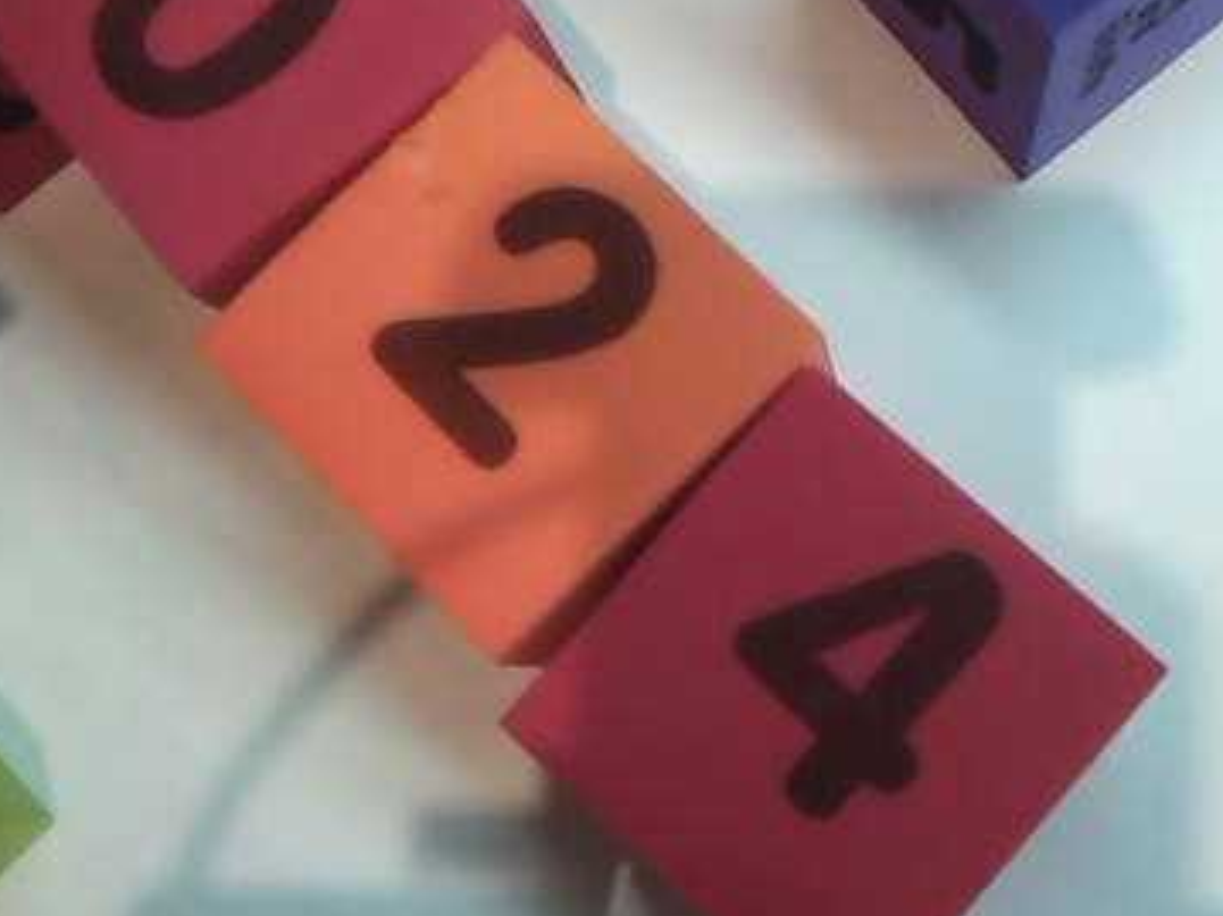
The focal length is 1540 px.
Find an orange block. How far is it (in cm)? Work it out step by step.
Pixel: (509, 338)
Opposite edges: (348, 186), (666, 504)
Size in the image = sqrt((666 - 348)^2 + (504 - 186)^2) = 450 px
Physical size ≈ 5.1 cm
Distance = focal length * physical size / size in the image = 1540 * 5.1 / 450 = 17.5 cm
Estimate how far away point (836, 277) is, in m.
0.22
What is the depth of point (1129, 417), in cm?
21.5
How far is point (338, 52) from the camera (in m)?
0.18
